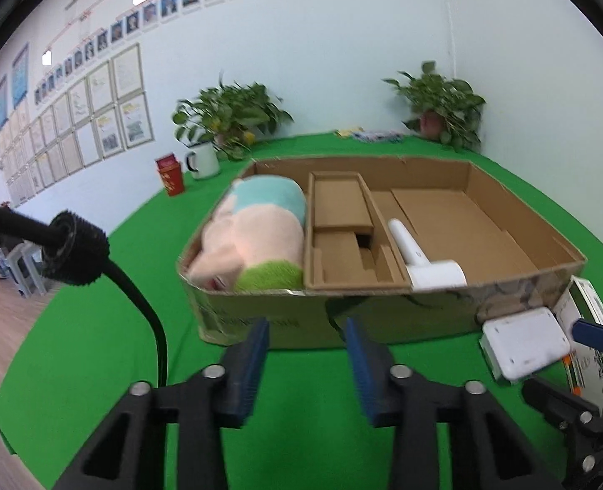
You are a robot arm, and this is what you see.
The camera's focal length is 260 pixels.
Input: Depth estimate for the point at (490, 162), please.
Output: Approximately 75.3 centimetres.
Input: Quick one: depth of the point at (493, 184)?
Output: Approximately 35.2 centimetres.
Input: Say the depth of the point at (425, 234).
Output: Approximately 34.3 centimetres.
Input: Depth-wise, which is further back, the point at (457, 249) or the point at (351, 128)?
Output: The point at (351, 128).
